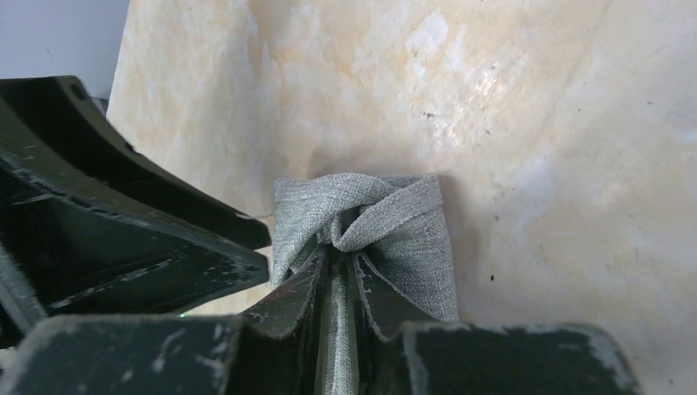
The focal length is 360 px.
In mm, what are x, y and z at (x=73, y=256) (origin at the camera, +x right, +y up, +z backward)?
(-105, -21, -134)

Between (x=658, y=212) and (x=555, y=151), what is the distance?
1.15 inches

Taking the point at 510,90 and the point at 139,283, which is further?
the point at 139,283

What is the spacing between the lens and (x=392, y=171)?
145mm

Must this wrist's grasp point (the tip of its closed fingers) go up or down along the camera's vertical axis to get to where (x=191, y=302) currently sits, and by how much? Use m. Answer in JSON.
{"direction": "down", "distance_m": 0.023}

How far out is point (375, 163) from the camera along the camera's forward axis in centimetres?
15.0

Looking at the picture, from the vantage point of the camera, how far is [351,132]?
0.16 metres

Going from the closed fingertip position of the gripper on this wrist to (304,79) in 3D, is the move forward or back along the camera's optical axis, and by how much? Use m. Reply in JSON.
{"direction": "forward", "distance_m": 0.027}

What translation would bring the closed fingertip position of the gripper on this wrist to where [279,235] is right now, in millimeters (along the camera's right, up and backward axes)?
(-25, 5, -2)

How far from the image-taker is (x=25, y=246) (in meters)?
0.12

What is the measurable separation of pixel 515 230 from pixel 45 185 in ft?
0.50

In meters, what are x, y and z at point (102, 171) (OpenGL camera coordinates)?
(-0.110, 0.013, -0.157)

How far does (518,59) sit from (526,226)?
0.171 feet

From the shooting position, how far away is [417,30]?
132mm

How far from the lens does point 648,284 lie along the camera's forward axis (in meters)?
0.09

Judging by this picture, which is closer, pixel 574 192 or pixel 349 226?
pixel 574 192

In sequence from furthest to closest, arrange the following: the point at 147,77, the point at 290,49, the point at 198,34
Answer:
the point at 147,77, the point at 198,34, the point at 290,49

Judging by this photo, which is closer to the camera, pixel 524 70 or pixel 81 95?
pixel 524 70

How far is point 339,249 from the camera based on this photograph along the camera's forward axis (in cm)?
13.2

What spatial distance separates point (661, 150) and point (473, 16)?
0.222 feet

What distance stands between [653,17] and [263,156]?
0.564ft

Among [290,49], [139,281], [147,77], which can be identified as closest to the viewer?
[139,281]

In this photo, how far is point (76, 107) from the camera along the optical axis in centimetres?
14.9

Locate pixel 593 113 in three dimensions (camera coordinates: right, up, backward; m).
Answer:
(0.068, 0.024, -0.098)

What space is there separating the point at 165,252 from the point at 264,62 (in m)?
0.12

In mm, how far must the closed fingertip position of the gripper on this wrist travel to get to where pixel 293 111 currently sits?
78

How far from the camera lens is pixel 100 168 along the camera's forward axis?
15.6 centimetres
